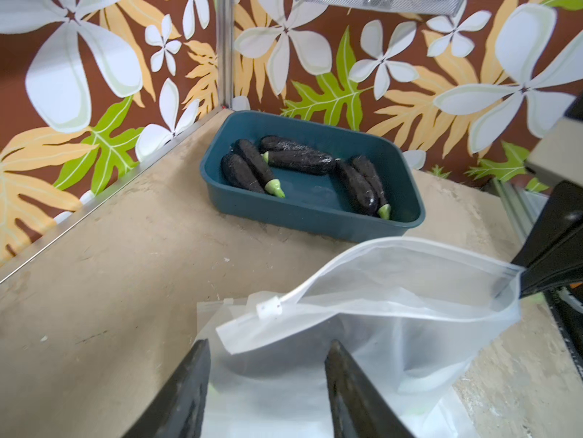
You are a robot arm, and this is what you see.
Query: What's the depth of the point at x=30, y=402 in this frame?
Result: 8.2 in.
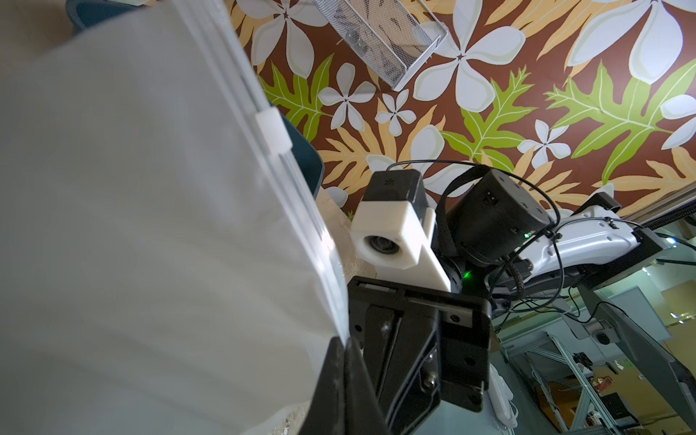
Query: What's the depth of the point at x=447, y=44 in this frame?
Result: 20.8 in.
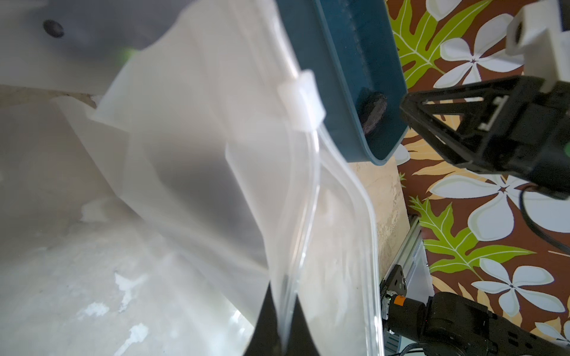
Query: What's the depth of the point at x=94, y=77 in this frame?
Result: 5.0 in.
